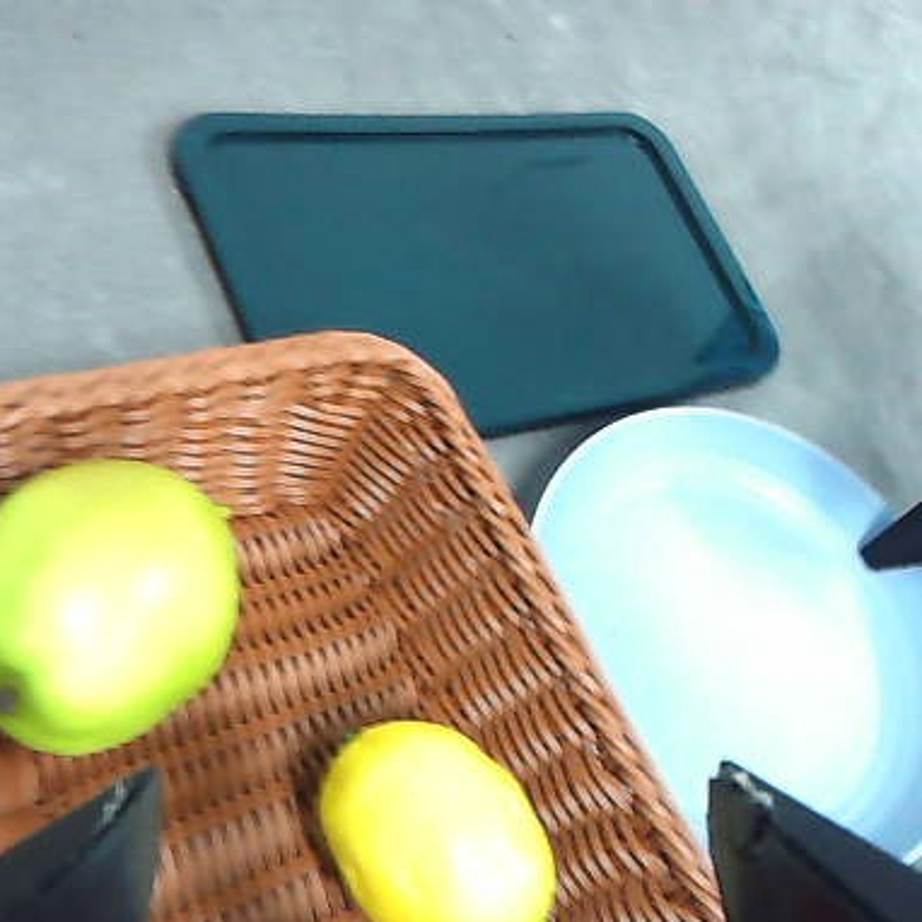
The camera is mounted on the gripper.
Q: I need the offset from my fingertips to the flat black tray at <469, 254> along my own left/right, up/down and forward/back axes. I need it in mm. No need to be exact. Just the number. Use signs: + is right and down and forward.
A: [13, -36, 408]
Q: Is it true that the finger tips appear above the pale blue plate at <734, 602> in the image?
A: no
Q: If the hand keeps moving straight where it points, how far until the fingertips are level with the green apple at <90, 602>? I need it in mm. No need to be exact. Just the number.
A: 150
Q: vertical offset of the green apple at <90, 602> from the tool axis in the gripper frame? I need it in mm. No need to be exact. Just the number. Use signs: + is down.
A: 30
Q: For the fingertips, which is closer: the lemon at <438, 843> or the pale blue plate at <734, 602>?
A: lemon
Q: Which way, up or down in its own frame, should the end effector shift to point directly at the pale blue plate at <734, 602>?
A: down
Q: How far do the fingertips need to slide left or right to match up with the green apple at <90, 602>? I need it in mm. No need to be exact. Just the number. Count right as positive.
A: -88
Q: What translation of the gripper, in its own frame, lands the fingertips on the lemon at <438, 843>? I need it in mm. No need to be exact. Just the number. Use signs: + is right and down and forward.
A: [-1, 102, 151]
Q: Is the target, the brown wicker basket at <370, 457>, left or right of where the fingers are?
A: left
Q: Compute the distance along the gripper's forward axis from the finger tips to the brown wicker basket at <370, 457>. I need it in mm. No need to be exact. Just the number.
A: 272
